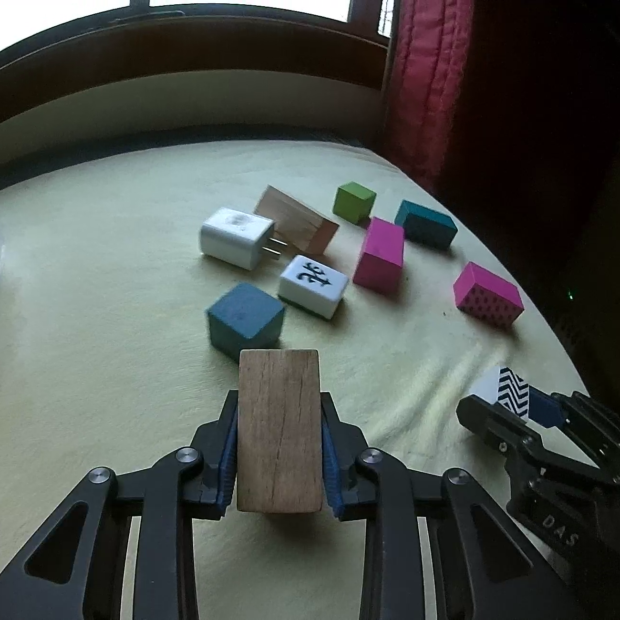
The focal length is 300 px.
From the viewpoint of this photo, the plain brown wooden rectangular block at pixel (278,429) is 9.4 centimetres away.
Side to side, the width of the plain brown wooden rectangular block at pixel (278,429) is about 2.8 centimetres.
